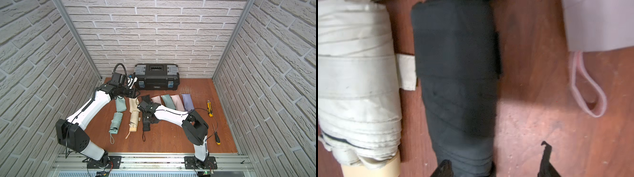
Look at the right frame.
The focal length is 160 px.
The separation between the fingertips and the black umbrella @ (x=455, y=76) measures 6.2 centimeters.
